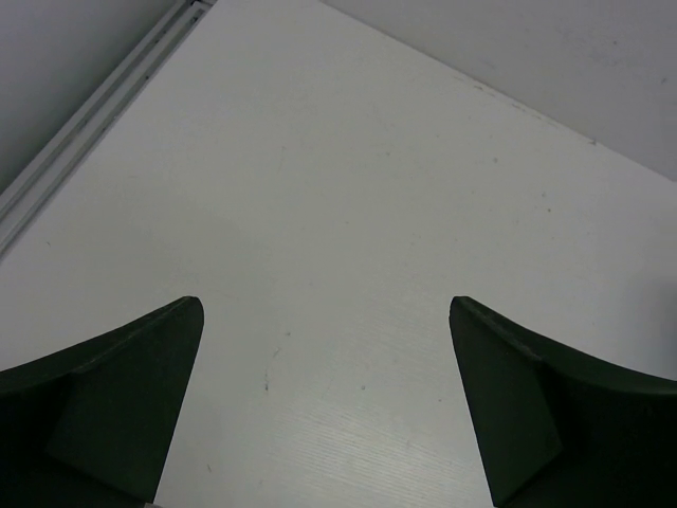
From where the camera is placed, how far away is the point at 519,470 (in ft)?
0.31

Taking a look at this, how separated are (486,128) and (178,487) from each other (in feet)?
1.99

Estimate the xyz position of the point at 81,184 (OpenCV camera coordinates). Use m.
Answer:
(-0.262, -0.076, 0.414)

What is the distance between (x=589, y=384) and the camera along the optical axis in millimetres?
69

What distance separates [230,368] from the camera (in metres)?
0.38

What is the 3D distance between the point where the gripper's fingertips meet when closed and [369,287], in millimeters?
313

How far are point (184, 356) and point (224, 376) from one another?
10.36 inches

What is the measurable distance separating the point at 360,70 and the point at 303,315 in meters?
0.39

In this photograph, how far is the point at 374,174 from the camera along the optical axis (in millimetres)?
532

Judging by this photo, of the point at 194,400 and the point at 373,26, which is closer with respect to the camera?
the point at 194,400

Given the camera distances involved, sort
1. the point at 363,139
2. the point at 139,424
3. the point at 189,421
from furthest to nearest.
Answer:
the point at 363,139, the point at 189,421, the point at 139,424

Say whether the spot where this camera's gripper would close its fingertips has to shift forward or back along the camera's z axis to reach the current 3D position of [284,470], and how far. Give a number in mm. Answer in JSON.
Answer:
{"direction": "forward", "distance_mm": 212}

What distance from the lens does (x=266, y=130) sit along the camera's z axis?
50.8 centimetres

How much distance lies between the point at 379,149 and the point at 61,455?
52.0 cm

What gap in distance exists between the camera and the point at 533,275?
0.54 meters

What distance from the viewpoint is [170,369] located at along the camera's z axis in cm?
12.2

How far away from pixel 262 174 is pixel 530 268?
364 mm

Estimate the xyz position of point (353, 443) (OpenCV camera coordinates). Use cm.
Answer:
(1.2, 17.3, 38.8)

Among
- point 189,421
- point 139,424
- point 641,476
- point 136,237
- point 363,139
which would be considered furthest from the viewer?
point 363,139

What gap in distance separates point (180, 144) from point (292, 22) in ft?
0.92

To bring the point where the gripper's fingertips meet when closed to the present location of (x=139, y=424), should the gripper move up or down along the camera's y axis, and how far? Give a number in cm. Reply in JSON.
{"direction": "down", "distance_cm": 2.5}

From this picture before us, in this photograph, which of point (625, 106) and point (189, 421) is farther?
point (625, 106)

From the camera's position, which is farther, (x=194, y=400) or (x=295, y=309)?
(x=295, y=309)

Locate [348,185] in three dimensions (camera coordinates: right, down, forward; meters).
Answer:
(0.009, -0.091, 0.511)

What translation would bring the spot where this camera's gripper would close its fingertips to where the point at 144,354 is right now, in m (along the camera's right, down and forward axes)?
(-0.045, 0.008, -0.044)

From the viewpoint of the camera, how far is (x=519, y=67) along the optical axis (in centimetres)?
64.7

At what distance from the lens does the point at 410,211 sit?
52.4 cm
